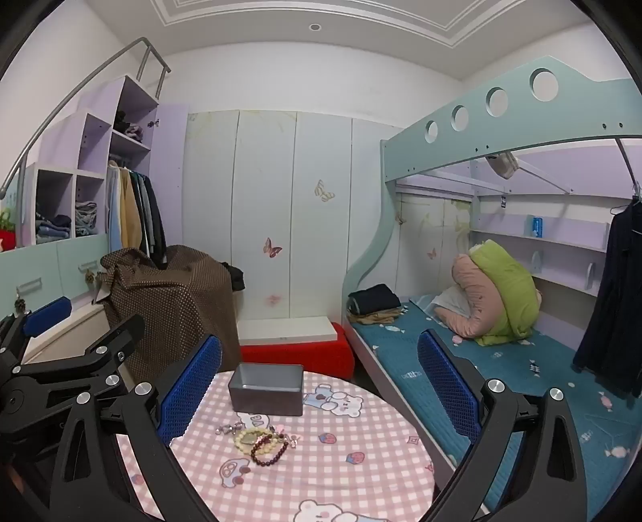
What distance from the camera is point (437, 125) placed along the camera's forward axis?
944 mm

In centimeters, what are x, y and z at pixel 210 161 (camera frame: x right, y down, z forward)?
(-71.3, -71.2, 145.2)

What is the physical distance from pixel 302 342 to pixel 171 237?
109.2 cm

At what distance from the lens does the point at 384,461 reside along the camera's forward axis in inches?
11.94

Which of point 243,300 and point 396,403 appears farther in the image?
point 243,300

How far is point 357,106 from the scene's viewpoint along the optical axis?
1555 mm

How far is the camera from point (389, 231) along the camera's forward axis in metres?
1.718

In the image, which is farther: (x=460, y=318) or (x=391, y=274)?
(x=391, y=274)

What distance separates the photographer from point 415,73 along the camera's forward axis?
1.562m

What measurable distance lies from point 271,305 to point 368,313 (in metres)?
0.666

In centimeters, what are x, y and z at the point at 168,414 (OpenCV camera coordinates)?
(-4.9, 4.9, 6.1)

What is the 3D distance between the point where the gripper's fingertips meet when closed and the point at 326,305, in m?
1.661

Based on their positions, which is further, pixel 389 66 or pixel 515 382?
pixel 389 66

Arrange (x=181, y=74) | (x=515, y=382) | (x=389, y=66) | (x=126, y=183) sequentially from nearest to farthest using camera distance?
1. (x=515, y=382)
2. (x=126, y=183)
3. (x=181, y=74)
4. (x=389, y=66)

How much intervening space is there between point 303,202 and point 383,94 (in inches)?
44.11

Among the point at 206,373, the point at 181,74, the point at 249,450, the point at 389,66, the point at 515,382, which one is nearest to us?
the point at 206,373

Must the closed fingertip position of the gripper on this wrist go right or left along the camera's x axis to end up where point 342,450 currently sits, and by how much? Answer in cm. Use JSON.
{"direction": "right", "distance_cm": 4.2}

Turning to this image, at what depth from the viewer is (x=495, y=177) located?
151.6 centimetres

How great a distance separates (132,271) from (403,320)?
1.594m

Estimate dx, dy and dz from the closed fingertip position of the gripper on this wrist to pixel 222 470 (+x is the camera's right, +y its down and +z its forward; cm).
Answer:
(-15.1, 28.6, 14.6)

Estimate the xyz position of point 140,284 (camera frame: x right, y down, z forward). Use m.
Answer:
(-0.710, 0.070, 0.818)

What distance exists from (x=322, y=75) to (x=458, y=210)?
5.027 ft

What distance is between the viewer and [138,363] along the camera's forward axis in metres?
0.883

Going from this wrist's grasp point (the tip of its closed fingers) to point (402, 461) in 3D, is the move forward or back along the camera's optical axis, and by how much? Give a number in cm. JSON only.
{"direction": "forward", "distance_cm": 16.8}

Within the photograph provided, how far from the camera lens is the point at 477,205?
1771mm

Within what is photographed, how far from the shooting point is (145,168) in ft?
4.191

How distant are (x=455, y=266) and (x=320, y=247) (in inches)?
36.74
